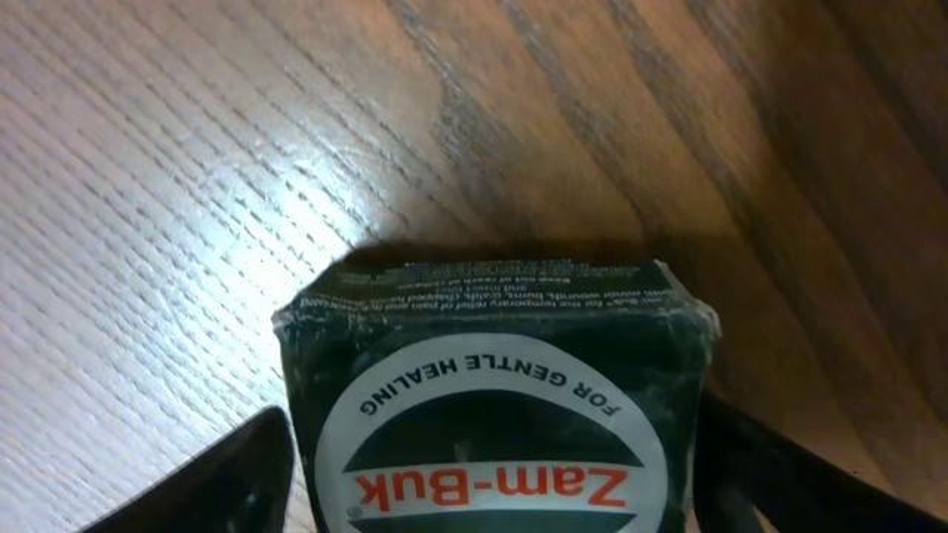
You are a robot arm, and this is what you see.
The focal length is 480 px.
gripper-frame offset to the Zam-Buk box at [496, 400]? Right by 0.2 in, up by 0.9 in, back by 0.6 in
